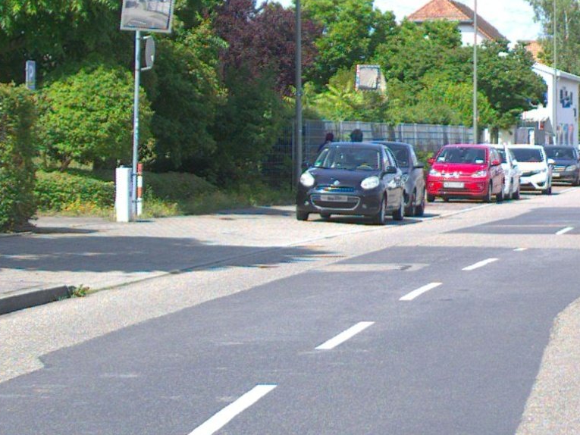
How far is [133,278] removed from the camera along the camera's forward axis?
29886 millimetres

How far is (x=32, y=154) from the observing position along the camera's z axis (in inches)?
1539

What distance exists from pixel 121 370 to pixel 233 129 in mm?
38670

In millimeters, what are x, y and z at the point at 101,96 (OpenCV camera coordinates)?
(-3461, -2203, 47803)

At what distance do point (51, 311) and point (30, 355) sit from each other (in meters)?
5.06

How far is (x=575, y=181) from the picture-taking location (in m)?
78.6

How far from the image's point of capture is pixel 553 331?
21.0 metres

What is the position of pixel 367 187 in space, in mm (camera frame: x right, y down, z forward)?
(1440, -560, 48397)

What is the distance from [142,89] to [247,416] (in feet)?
110

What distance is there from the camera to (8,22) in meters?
47.9

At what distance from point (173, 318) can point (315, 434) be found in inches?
369

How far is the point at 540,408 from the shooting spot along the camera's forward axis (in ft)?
49.6

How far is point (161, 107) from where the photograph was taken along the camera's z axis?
4783 cm

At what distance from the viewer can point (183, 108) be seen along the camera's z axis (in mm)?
54917

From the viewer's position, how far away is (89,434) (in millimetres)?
13587

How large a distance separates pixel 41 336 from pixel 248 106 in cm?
3675

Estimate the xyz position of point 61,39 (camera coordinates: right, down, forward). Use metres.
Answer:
(-4.23, -3.27, 48.32)

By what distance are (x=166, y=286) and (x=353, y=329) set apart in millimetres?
7425
